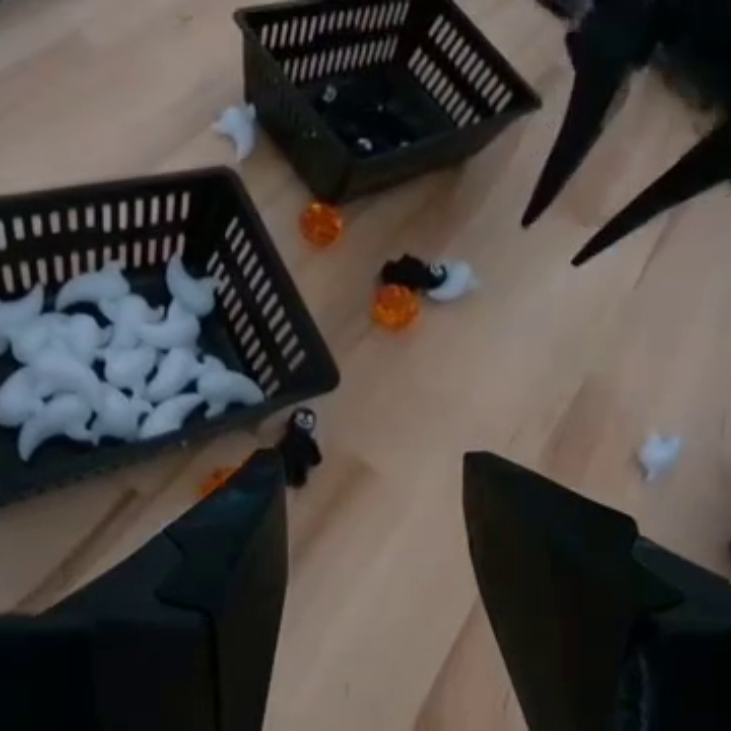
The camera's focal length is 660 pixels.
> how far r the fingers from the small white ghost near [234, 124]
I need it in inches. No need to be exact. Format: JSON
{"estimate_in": 12}
